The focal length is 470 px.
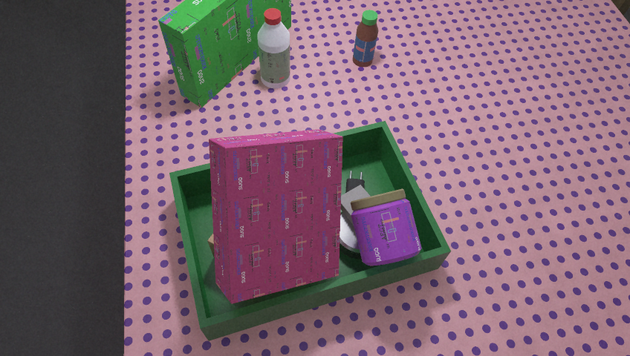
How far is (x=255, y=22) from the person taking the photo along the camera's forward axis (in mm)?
933

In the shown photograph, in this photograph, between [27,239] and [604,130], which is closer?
[604,130]

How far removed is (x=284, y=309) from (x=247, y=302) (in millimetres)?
72

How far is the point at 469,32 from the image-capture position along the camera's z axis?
1.077 metres

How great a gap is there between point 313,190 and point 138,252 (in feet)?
1.111

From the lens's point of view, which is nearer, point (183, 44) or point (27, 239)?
point (183, 44)

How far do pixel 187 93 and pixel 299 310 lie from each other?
0.476 m

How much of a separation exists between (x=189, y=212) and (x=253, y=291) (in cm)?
25.2

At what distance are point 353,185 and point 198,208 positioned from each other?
272mm

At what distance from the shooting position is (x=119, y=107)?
168.8 cm

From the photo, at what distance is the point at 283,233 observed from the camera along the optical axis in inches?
24.27

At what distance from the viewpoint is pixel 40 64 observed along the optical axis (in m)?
1.780

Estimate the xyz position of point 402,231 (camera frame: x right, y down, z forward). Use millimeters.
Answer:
(121, 74, 657)

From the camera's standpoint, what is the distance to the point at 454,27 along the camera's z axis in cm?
108.4

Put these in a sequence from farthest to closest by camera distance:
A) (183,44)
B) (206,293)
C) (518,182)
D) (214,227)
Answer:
(518,182)
(183,44)
(206,293)
(214,227)

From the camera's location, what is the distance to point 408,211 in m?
0.674

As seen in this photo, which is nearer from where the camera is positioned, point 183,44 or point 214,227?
point 214,227

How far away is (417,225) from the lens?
2.584 ft

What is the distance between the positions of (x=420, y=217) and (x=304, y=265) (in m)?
0.227

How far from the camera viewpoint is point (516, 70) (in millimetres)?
1020

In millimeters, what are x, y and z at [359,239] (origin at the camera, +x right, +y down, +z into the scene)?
(64, 90, 684)

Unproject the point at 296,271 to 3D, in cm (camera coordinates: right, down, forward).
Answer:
(-2.5, 12.7, 64.2)

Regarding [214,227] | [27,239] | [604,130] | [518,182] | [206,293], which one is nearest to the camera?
[214,227]
